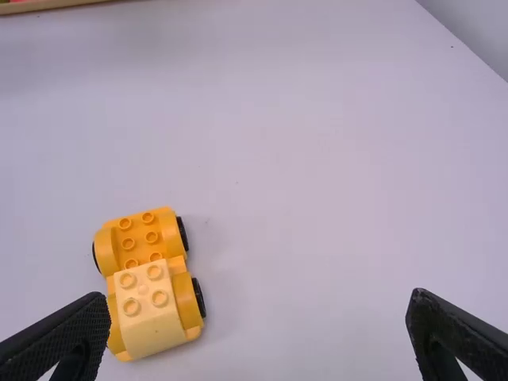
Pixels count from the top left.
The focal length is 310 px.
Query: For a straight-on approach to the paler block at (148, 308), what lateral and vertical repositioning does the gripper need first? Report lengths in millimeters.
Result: left: 61 millimetres; down: 63 millimetres
